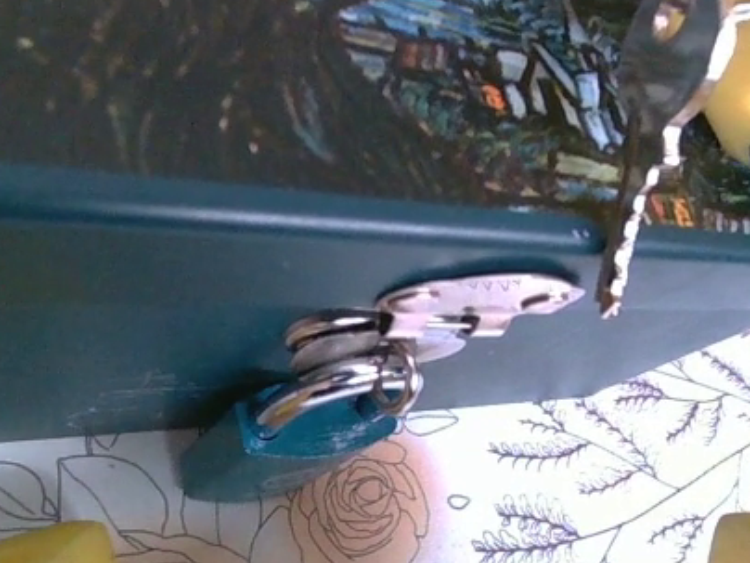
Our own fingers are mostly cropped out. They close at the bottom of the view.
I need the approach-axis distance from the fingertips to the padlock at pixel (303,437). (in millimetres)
6 millimetres.
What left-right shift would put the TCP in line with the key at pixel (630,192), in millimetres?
Right 19 millimetres.
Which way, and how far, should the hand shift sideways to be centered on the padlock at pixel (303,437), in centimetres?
Left 1.4 centimetres.
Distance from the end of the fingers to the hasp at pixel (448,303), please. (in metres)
0.039 metres.
